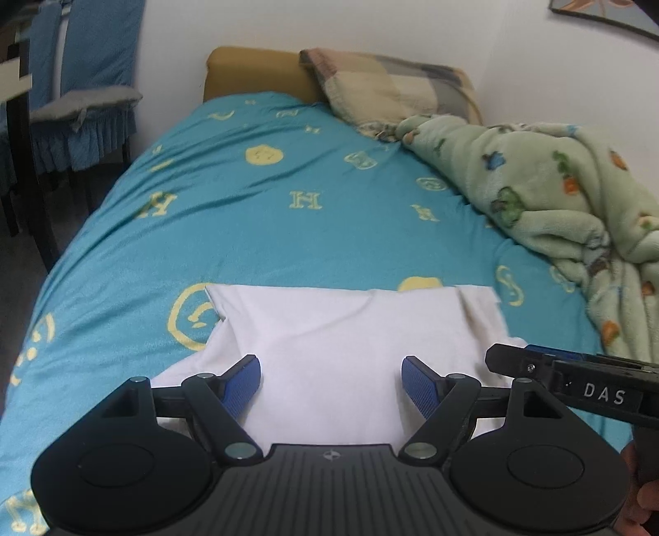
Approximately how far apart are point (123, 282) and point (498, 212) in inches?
23.56

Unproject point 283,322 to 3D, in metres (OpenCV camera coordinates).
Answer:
(-0.031, 0.022, 0.195)

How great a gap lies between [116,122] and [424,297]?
1.133 meters

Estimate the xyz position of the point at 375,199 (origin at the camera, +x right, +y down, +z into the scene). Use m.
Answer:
(0.067, -0.136, 0.459)

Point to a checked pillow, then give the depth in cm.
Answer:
(383, 88), 81.7 cm

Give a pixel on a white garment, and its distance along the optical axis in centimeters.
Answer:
(329, 334), 19.3 centimeters

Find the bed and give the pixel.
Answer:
(288, 231)

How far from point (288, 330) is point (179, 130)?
58.4 centimetres

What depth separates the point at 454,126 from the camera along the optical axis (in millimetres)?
635

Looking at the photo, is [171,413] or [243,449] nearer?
[243,449]

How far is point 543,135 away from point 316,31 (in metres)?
0.892

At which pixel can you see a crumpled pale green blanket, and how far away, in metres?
(547, 193), 0.460 metres

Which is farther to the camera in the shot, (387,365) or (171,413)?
(387,365)

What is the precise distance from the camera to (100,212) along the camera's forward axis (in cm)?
30.6

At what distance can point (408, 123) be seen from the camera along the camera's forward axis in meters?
0.765

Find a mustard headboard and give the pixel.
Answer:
(251, 74)

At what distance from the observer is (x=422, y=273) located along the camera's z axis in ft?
1.144

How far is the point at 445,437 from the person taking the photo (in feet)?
0.213

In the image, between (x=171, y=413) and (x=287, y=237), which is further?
(x=287, y=237)

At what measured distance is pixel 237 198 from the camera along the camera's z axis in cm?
36.3

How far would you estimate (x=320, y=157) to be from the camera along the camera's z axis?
538mm

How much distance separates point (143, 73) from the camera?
2.678ft
